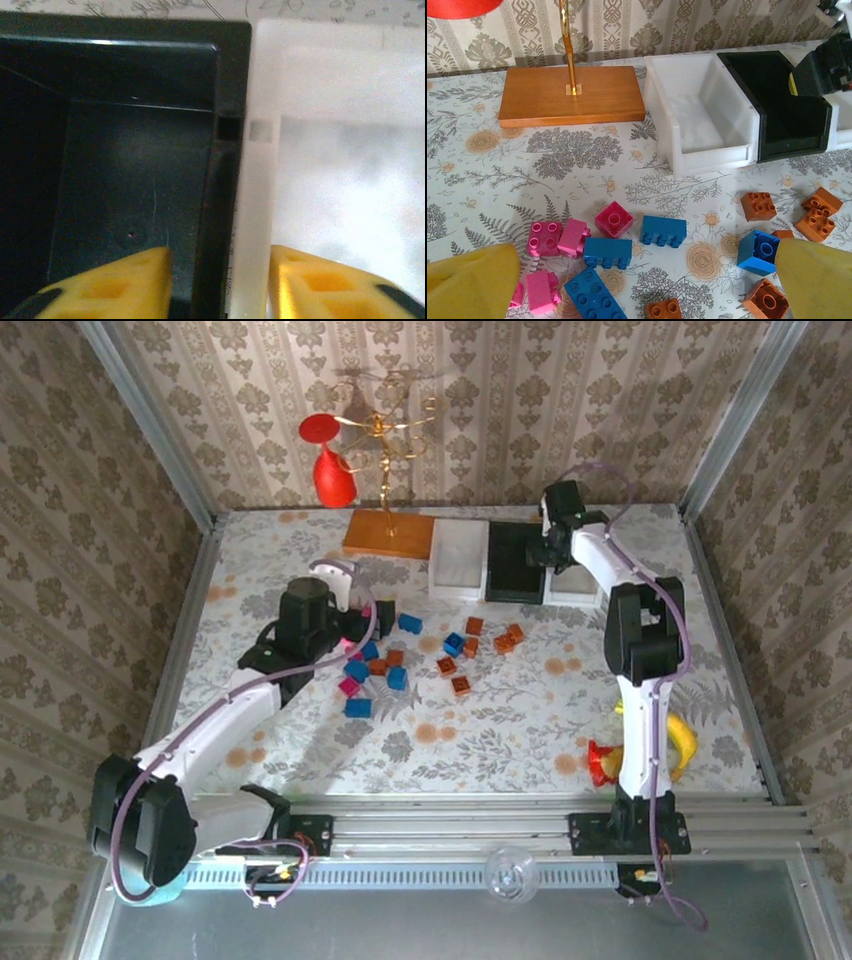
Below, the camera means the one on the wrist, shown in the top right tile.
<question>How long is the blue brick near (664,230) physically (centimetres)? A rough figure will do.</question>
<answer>5 centimetres</answer>
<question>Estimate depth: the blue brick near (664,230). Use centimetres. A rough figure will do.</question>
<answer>28 centimetres</answer>
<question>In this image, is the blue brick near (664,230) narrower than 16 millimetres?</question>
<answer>No</answer>
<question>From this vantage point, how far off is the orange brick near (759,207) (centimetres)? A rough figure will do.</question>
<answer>32 centimetres</answer>
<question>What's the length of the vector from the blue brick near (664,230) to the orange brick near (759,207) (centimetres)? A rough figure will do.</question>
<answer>13 centimetres</answer>
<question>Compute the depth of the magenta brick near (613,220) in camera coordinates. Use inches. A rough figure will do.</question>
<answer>12 inches</answer>
